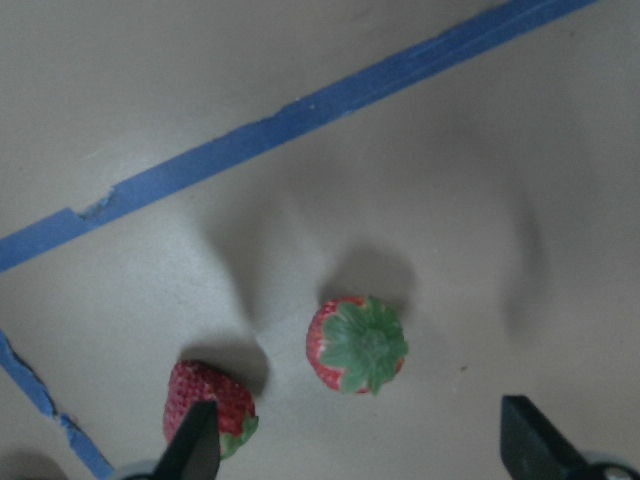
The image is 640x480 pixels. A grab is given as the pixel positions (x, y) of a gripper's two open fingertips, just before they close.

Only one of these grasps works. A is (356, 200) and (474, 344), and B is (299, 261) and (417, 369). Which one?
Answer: B

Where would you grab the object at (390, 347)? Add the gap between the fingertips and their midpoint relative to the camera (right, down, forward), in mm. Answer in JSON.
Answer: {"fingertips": [[276, 335], [433, 314]], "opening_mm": 54, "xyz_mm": [11, 28, 156]}

